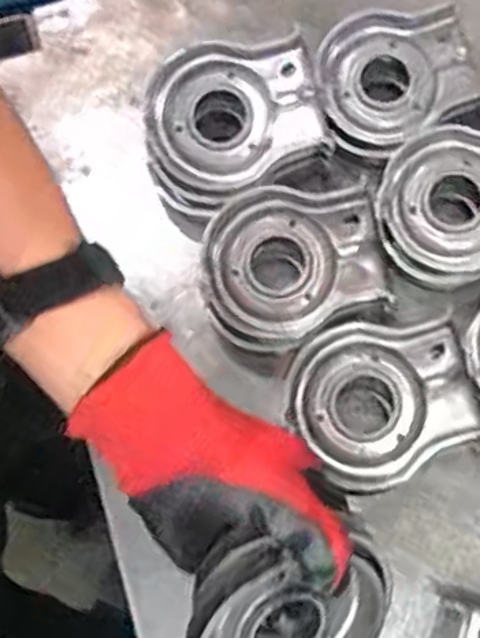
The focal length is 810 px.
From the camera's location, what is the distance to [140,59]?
0.650 m

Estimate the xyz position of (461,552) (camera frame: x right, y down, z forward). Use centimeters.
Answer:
(14.5, 15.2, 52.6)

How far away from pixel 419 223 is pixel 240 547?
0.274m

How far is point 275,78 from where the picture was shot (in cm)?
57.8

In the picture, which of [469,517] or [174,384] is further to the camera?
[469,517]

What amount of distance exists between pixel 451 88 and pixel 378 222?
130mm

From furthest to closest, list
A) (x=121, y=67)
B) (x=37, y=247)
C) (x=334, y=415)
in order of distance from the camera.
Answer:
(x=121, y=67)
(x=334, y=415)
(x=37, y=247)

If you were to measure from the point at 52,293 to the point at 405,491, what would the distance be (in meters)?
0.280

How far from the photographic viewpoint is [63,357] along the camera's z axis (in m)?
0.382

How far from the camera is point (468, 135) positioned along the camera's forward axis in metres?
0.561

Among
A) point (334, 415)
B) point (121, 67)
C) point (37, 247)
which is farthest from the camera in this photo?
point (121, 67)

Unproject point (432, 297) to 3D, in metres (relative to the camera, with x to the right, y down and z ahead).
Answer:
(0.139, -0.016, 0.570)

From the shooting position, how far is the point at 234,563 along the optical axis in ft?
1.329

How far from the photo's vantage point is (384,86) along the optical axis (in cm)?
60.7

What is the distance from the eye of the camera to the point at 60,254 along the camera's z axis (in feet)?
1.223

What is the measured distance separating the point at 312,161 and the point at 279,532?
0.303m

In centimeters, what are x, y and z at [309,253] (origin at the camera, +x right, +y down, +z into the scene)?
(4.9, -4.6, 55.7)

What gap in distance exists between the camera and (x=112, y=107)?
25.65 inches

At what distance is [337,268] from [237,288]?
71 millimetres

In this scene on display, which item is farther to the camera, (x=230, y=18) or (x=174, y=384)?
(x=230, y=18)

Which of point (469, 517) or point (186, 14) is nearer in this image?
point (469, 517)

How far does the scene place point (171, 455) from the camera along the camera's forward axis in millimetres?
373

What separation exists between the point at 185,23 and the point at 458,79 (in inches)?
9.04
